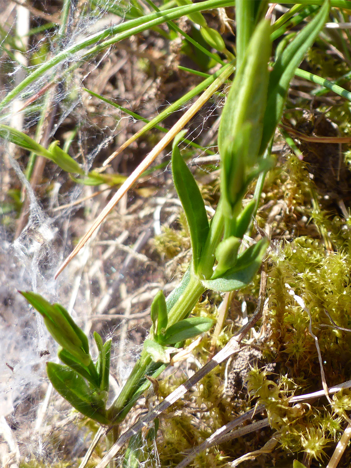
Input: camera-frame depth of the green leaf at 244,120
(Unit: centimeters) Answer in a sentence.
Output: The estimated depth of the green leaf at 244,120 from the camera is 6.9 cm.
